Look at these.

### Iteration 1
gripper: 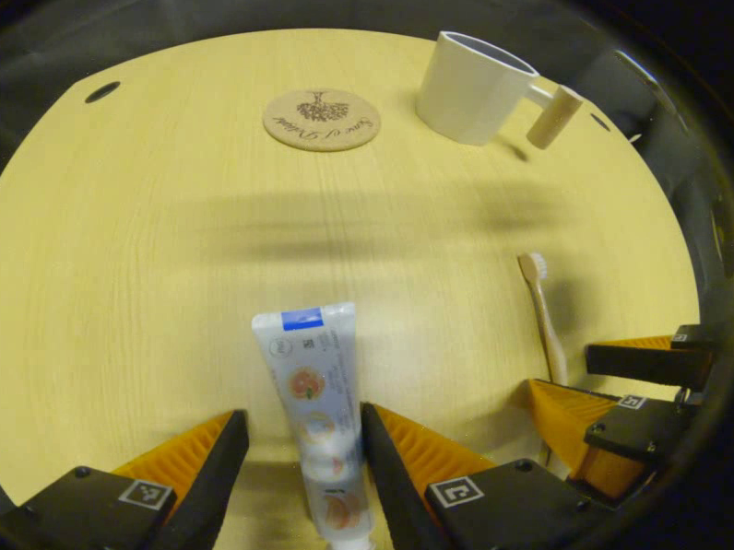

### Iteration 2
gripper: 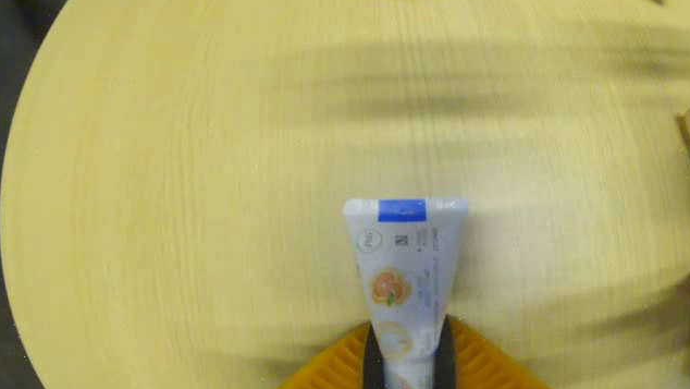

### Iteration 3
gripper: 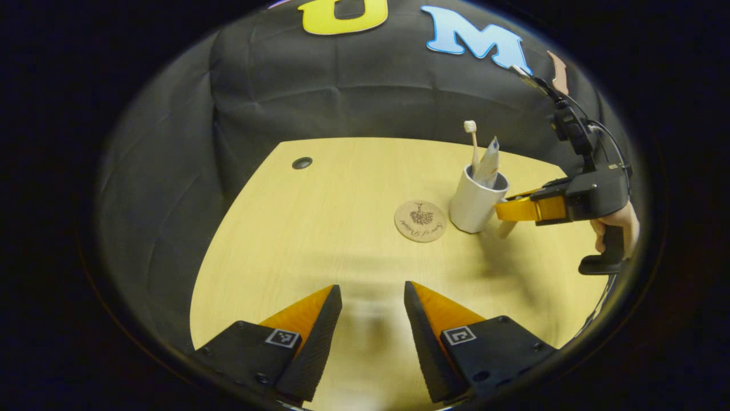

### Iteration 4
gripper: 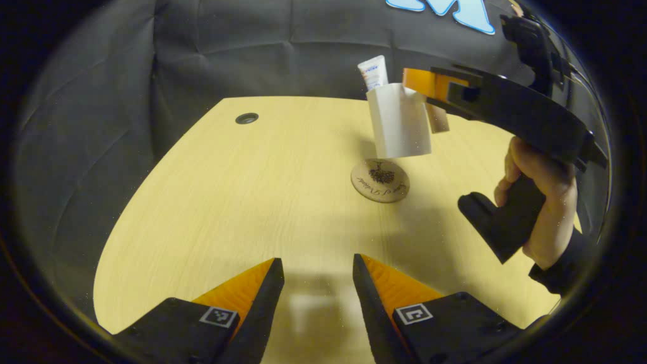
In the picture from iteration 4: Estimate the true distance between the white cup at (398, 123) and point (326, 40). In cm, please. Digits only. 48.1
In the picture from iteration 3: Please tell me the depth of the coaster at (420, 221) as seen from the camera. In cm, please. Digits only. 33.0
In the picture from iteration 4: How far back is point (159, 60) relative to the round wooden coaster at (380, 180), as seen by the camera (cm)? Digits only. 12.5
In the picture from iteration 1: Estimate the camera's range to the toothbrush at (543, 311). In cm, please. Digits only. 19.1
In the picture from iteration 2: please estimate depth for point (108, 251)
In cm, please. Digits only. 19.2
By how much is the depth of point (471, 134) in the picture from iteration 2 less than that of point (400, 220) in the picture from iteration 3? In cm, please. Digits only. 17.5
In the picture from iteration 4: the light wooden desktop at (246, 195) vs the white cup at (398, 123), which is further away light wooden desktop
